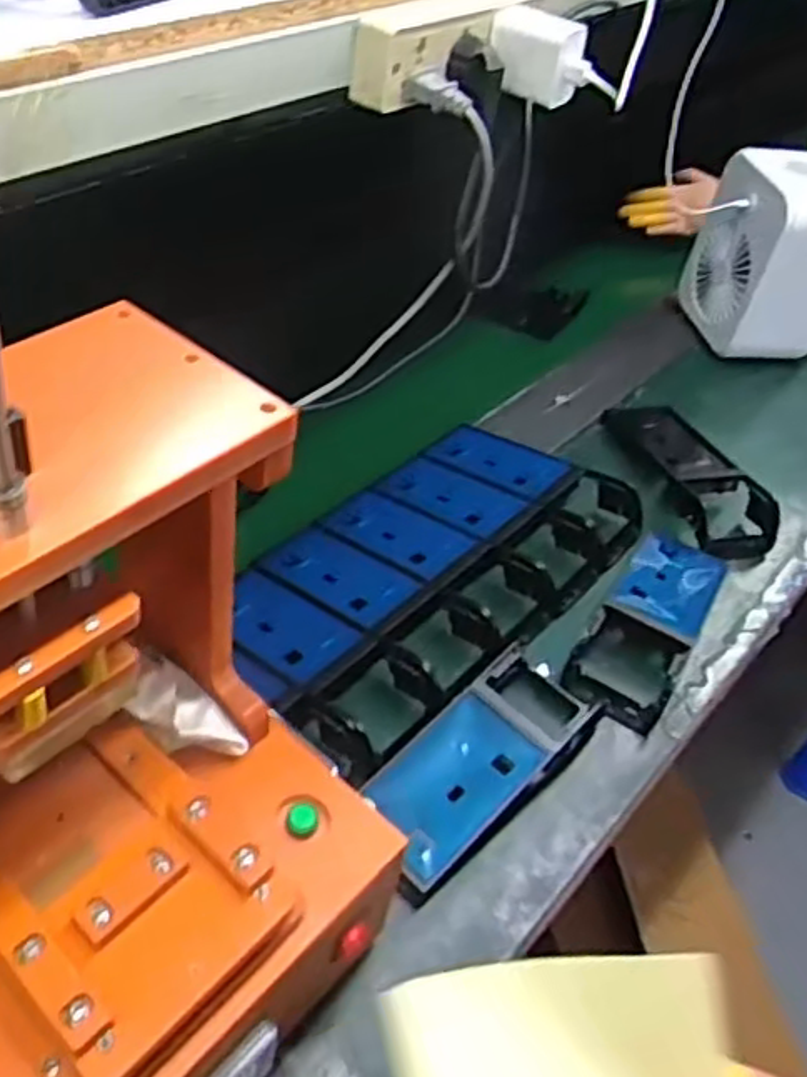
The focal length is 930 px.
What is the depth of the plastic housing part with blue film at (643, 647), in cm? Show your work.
Edge pixels: (701, 550), (608, 715)
Real size ~ 16.1 cm
Size in pixels = sqrt((701 - 608)**2 + (715 - 550)**2) = 189 px
Depth = focal length * real size / size in pixels = 930 * 16.1 / 189 = 79.2 cm
